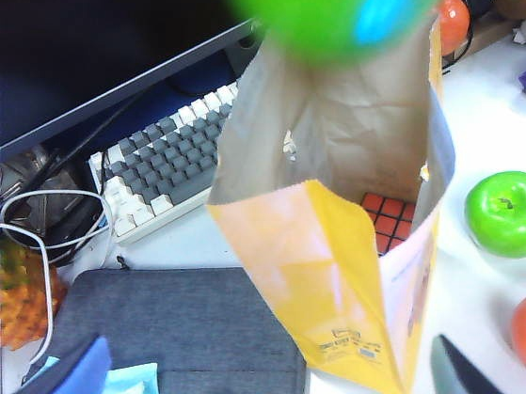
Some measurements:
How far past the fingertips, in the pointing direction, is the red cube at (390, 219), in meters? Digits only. 0.266
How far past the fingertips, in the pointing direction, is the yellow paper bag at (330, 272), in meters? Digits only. 0.099
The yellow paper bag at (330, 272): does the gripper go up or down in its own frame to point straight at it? down
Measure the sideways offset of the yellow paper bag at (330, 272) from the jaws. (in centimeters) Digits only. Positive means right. 1.9
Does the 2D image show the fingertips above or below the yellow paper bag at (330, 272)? below
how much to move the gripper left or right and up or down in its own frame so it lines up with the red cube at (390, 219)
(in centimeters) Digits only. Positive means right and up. (8.4, -15.8)
